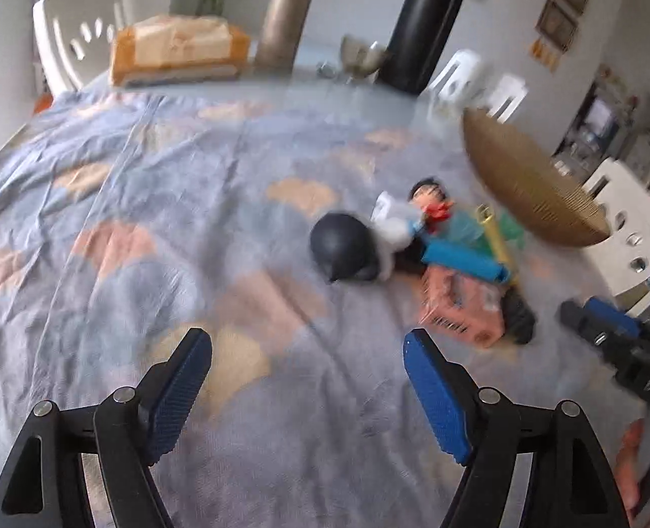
How far does the camera sit from the surface at x=126, y=280 (inches)?
5.4 inches
How far does the camera sit from the surface at x=293, y=223 (inches)?
8.1 inches
So how much further back is the surface at x=77, y=131 than the surface at x=244, y=388, then (inches)?
3.0 inches
depth from camera for the surface at x=160, y=434
Give it in inches.
2.5 inches
Which is more close to camera, the surface at x=357, y=173 or the surface at x=274, y=261?
The surface at x=274, y=261
